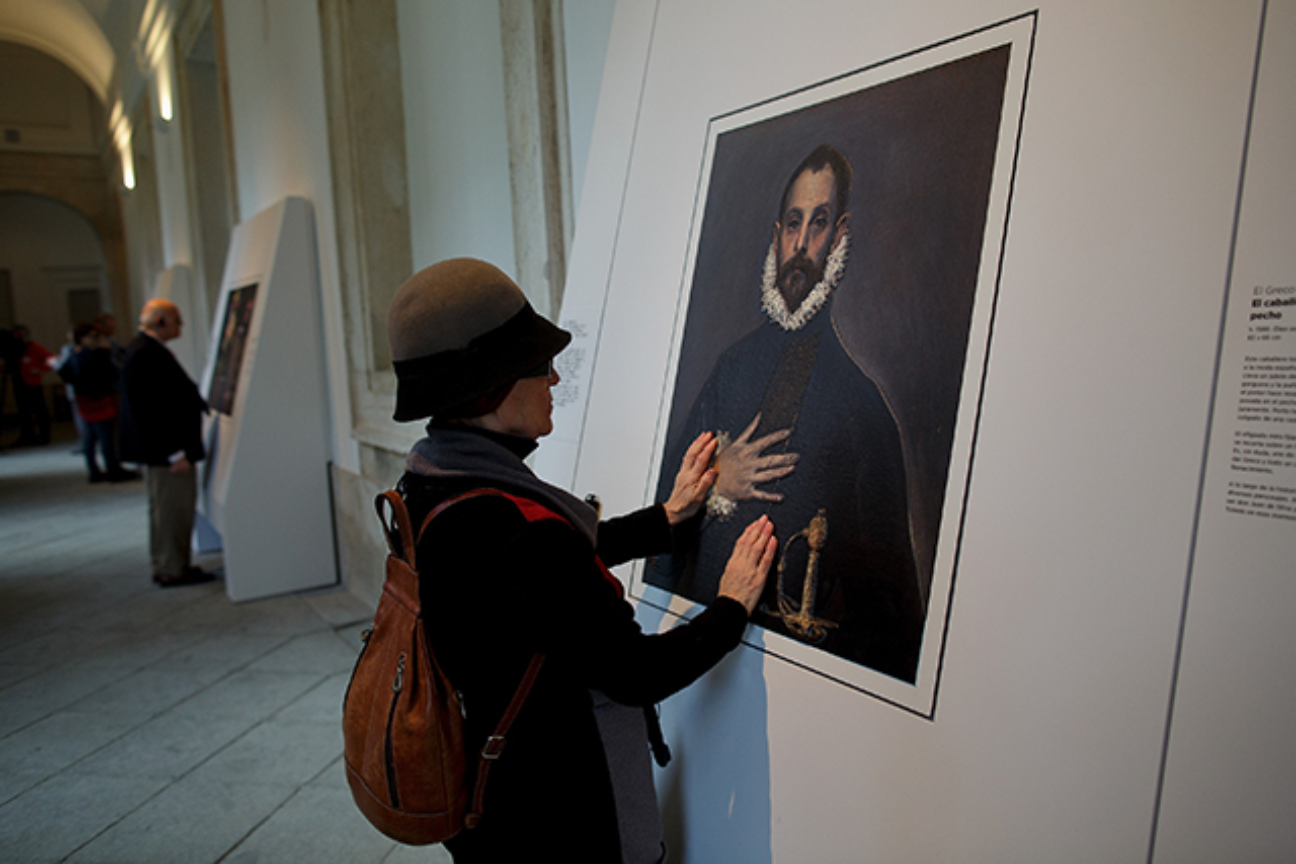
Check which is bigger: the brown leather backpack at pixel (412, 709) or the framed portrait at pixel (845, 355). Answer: framed portrait
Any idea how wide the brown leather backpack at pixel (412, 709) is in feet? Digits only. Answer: 0.8
